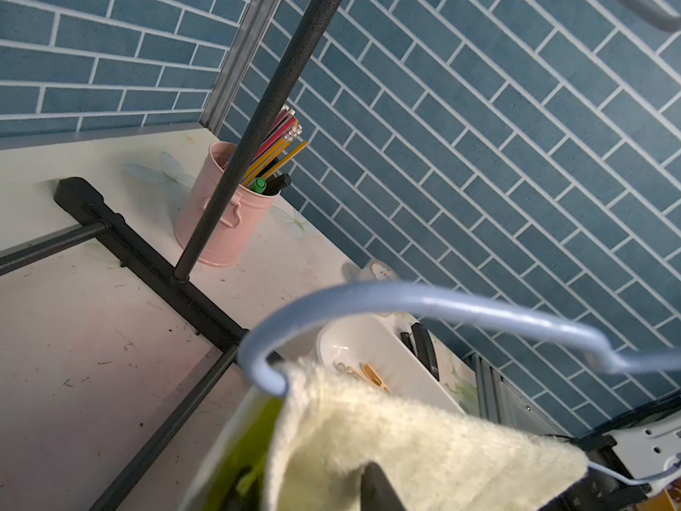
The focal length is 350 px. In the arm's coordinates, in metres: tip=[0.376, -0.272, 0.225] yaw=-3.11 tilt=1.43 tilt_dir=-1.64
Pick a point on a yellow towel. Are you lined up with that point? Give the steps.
Yellow towel: at (417, 454)
Where the gripper would land if lowered vertically: (310, 468)
Offset right in the picture ≈ 0.025 m
Offset up in the picture ≈ 0.003 m
Picture right, in the arm's axes = (cos(yaw), sin(yaw)) = (cos(-3.11), sin(-3.11)) = (-1.000, -0.032)
Picture up, in the arm's axes = (-sin(yaw), cos(yaw)) = (0.032, -1.000)
Move = offset right × picture right + offset up × picture up = 0.025 × (-1.000, -0.032) + 0.003 × (0.032, -1.000) = (-0.025, -0.004) m
Goal = tip + move = (0.376, -0.272) + (-0.025, -0.004) = (0.351, -0.276) m
Distance to move = √((-0.025)² + (-0.004)²) = 0.025 m
Lined up (within 0.02 m)? 0.025 ≥ 0.02, so no
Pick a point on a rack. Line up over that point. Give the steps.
Rack: at (298, 52)
Where the gripper would land if lowered vertically: (310, 468)
Offset right in the picture ≈ -0.038 m
Offset up in the picture ≈ 0.254 m
Picture right, in the arm's axes = (cos(yaw), sin(yaw)) = (cos(-3.11), sin(-3.11)) = (-1.000, -0.032)
Picture up, in the arm's axes = (-sin(yaw), cos(yaw)) = (0.032, -1.000)
Move = offset right × picture right + offset up × picture up = -0.038 × (-1.000, -0.032) + 0.254 × (0.032, -1.000) = (0.046, -0.253) m
Goal = tip + move = (0.376, -0.272) + (0.046, -0.253) = (0.422, -0.525) m
Distance to move = √(0.046² + (-0.253)²) = 0.257 m
Lined up already (within 0.02 m)? 0.257 ≥ 0.02, so no
